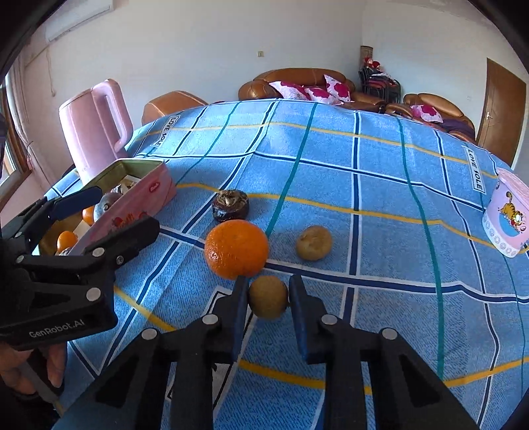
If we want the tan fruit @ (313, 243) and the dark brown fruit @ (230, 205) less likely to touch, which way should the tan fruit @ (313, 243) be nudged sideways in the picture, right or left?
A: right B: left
A
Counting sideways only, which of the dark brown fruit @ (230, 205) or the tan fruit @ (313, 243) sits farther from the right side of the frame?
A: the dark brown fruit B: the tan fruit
A
